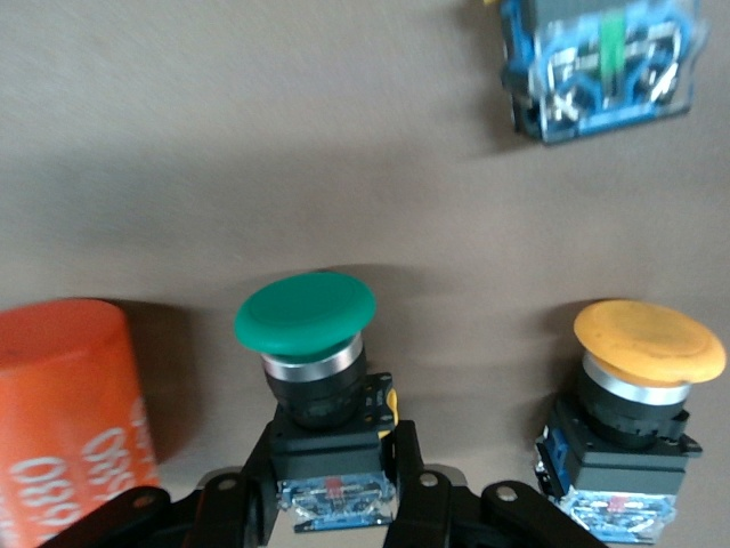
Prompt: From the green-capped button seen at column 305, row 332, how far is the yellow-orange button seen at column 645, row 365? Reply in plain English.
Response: That's roughly 9.1 cm.

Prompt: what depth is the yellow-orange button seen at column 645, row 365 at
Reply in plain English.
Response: I'd estimate 11.8 cm.

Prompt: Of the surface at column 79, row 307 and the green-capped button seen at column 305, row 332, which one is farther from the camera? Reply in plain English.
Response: The surface at column 79, row 307 is deeper.

